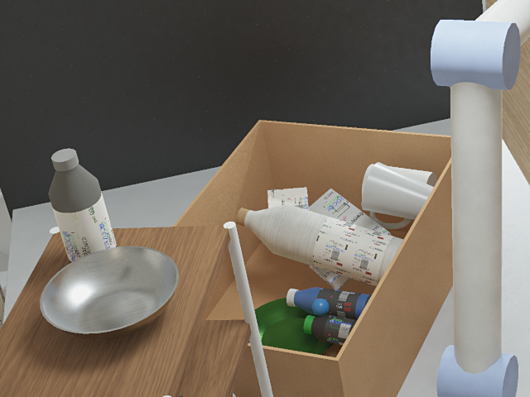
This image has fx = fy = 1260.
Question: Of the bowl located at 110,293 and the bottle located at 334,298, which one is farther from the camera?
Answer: the bottle

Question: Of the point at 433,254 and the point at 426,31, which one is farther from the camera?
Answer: the point at 426,31

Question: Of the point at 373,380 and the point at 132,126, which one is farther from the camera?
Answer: the point at 132,126

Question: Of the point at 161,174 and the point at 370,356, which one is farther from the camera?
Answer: the point at 161,174

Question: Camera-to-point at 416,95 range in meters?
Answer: approximately 2.64 m

